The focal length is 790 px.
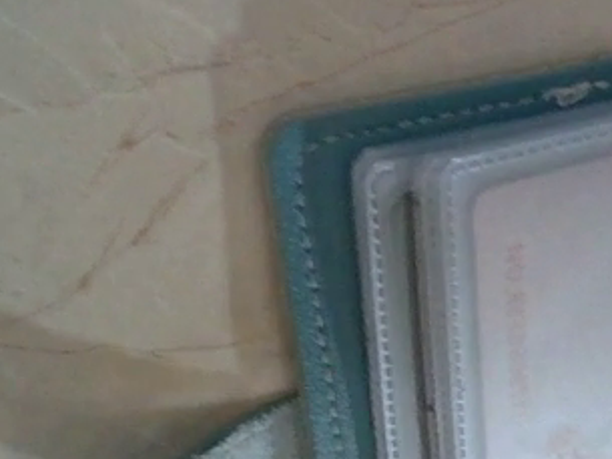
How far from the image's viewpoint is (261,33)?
0.311 ft

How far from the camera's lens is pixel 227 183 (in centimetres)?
10.1

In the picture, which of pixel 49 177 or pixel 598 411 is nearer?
pixel 49 177

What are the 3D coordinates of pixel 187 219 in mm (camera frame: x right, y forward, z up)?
(-15, 101, 1)

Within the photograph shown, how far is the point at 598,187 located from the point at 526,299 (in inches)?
0.71

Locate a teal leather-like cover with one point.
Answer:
(316, 297)

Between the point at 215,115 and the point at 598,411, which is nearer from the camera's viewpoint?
the point at 215,115

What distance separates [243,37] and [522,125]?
0.122 feet

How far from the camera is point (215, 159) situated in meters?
0.10

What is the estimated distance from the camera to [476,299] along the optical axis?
0.10 meters

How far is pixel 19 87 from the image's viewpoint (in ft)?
0.29

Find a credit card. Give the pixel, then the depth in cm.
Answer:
(606, 357), 11.4 cm

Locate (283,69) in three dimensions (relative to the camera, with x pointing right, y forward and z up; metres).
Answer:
(-0.003, 0.097, 0.020)

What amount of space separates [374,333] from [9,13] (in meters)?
0.06

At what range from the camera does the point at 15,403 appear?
0.337 ft

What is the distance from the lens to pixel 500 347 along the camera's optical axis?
107 mm

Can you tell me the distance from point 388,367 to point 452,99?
3.7 centimetres

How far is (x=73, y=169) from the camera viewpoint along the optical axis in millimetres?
94
